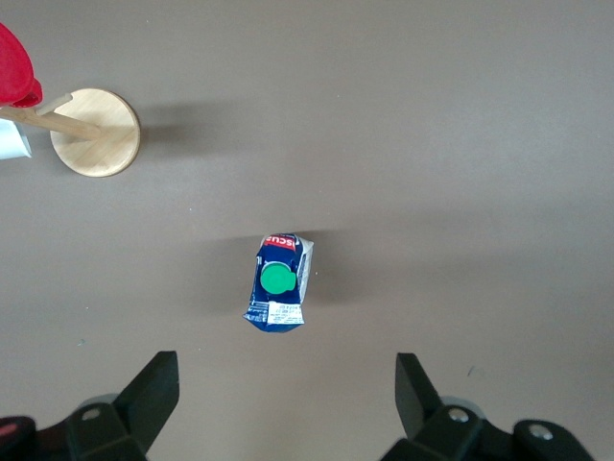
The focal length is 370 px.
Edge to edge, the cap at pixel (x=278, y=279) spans four centimetres.
